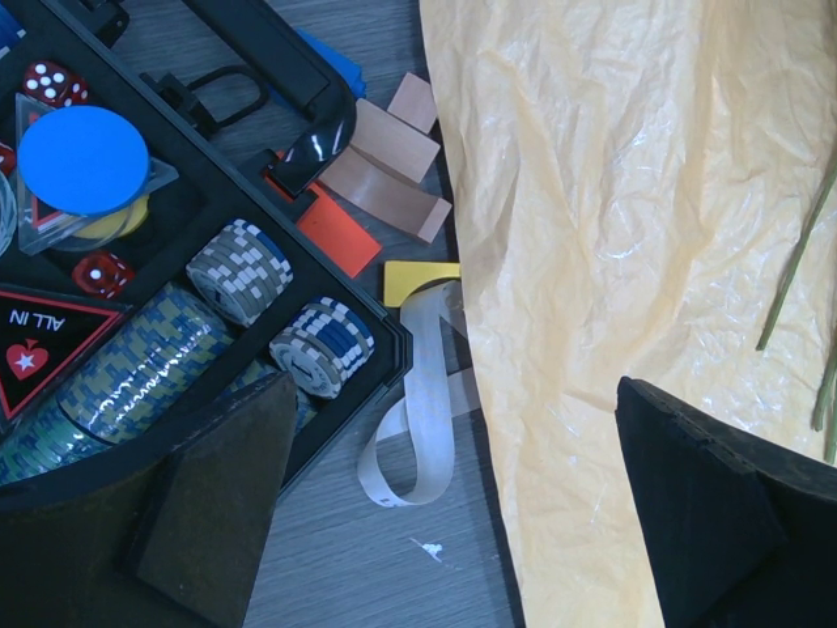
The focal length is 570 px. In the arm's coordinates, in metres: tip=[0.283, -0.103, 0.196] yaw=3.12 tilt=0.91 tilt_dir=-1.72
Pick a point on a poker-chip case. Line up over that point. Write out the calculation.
Poker-chip case: pixel (220, 192)
Going straight down, the gripper lands at: (411, 361)
Gap right in the image ≈ -0.090 m
Gap up in the image ≈ 0.078 m
Image right, in the arm's axes = (cos(yaw), sin(yaw)) = (cos(3.12), sin(3.12)) = (-1.000, 0.022)
Image up, in the arm's axes = (-sin(yaw), cos(yaw)) = (-0.022, -1.000)
Move = gap right × image right + gap up × image up = -0.090 × (-1.000, 0.022) + 0.078 × (-0.022, -1.000) = (0.088, -0.080) m
Goal = tip + move = (0.283, -0.103) + (0.088, -0.080) = (0.371, -0.183) m
Length of the move = √(0.088² + (-0.080)²) = 0.119 m
Lined up before the move (within 0.02 m)? 0.119 ≥ 0.02, so no
